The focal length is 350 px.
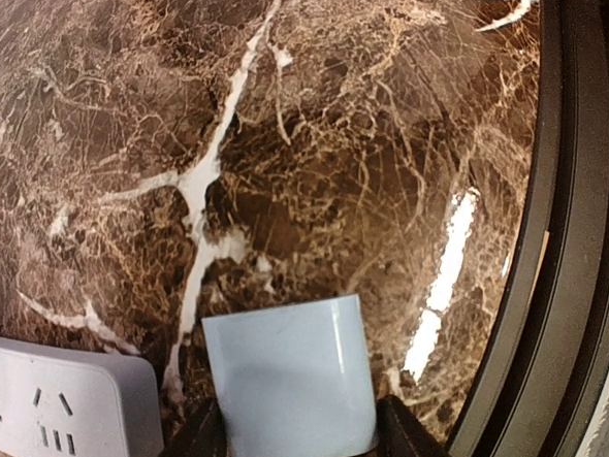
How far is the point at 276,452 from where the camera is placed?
0.08 m

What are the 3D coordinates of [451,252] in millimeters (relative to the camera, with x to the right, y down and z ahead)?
(48, 8, 108)

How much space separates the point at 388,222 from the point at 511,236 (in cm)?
4.4

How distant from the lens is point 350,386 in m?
0.08

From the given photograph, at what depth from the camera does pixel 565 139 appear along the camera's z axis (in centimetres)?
11.1

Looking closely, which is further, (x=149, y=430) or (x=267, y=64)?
(x=267, y=64)

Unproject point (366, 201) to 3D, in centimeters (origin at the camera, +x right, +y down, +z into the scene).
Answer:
(2.0, -0.9, 11.4)

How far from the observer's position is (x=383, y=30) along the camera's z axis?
4.93 inches

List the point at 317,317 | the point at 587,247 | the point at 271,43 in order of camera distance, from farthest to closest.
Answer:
the point at 271,43 → the point at 587,247 → the point at 317,317

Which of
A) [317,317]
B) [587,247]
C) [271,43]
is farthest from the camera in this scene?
[271,43]

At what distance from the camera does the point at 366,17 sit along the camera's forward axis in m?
0.13

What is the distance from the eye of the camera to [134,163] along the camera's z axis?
124mm

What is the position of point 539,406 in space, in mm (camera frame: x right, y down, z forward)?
(83, 63, 95)

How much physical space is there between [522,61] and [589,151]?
4.6cm

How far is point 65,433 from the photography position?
0.08 m

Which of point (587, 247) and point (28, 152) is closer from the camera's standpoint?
point (587, 247)

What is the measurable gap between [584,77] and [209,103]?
16.3cm

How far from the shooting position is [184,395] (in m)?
0.11

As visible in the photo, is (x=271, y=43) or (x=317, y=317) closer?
(x=317, y=317)

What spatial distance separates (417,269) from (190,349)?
0.08 m

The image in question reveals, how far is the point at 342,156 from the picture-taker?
0.12 metres

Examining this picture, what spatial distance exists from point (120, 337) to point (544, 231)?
0.16 metres
